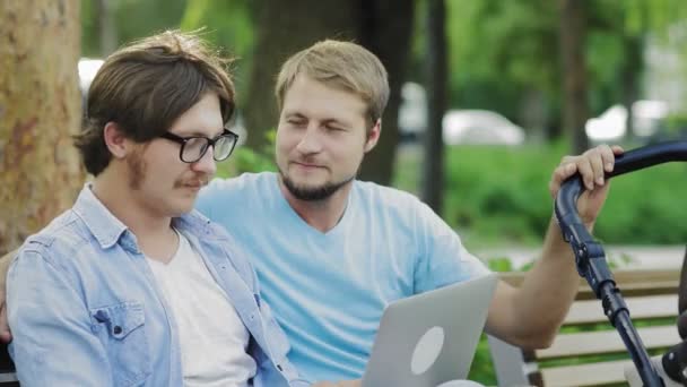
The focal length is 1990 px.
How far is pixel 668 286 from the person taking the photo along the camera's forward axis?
22.1 ft

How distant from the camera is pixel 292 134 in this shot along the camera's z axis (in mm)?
5351

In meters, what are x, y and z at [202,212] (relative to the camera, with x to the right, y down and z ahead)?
(-0.38, 0.05, 5.43)

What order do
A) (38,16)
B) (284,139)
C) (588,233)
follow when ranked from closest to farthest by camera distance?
(588,233) → (284,139) → (38,16)

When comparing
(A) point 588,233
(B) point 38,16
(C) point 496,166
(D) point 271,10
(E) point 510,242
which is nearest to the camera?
(A) point 588,233

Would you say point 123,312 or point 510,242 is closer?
point 123,312

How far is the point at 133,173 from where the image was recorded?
15.3 feet

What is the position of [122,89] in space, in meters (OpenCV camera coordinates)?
(-0.52, -0.24, 4.65)

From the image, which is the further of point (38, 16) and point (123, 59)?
point (38, 16)

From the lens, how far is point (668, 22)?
15.6m

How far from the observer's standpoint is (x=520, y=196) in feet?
86.5

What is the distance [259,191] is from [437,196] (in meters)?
11.2

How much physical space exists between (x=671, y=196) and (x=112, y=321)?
72.9ft

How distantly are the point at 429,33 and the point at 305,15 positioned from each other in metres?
3.56

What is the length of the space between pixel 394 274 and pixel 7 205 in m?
1.60

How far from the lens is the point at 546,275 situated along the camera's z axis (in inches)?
212

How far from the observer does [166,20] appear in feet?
136

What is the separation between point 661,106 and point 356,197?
174ft

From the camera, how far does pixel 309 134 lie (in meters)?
5.30

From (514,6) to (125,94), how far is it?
62.8ft

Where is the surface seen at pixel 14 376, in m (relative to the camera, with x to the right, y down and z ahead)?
(-0.76, 0.42, 4.60)

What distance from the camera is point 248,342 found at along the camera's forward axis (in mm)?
5045

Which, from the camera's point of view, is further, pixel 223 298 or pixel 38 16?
pixel 38 16
